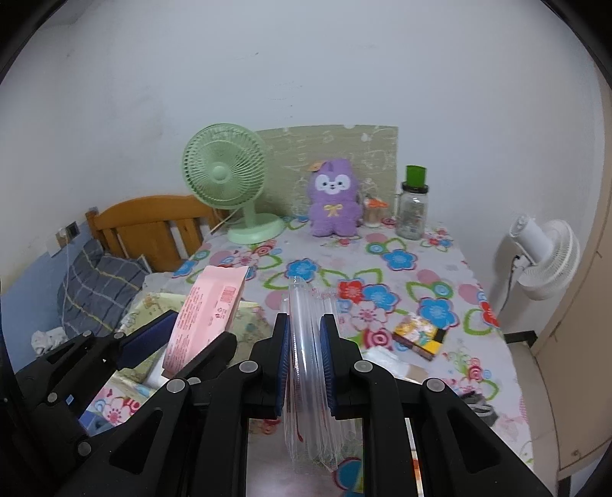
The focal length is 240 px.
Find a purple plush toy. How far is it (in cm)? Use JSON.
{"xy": [334, 211], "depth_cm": 58.9}
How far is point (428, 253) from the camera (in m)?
0.517
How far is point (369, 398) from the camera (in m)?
0.065
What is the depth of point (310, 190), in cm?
62.9
